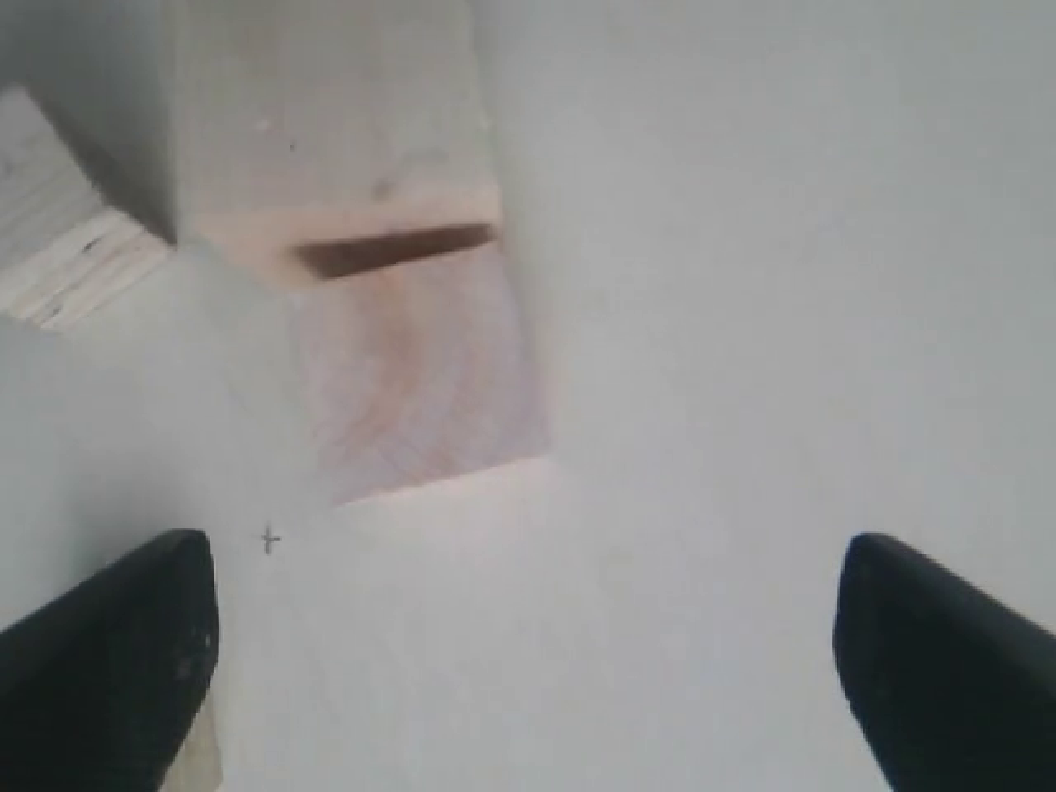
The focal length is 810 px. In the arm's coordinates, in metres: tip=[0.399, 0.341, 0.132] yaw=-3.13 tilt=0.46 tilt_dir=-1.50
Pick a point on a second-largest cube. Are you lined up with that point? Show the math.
Second-largest cube: pixel (421, 372)
Spot straight below the gripper: (527, 506)
Gap right in the picture: about -0.029 m
Gap up in the picture: about 0.039 m
Picture right, in the arm's axes = (cos(yaw), sin(yaw)) = (cos(-3.13), sin(-3.13)) = (-1.000, -0.012)
Picture up, in the arm's axes = (-sin(yaw), cos(yaw)) = (0.012, -1.000)
Move = gap right * picture right + gap up * picture up = -0.029 * (-1.000, -0.012) + 0.039 * (0.012, -1.000) = (0.029, -0.039) m
Goal = tip + move = (0.399, 0.341) + (0.029, -0.039) = (0.428, 0.302) m
Distance to move = sqrt(0.029^2 + (-0.039)^2) = 0.049 m
Lined up (within 0.02 m)? 0.049 >= 0.02, so no
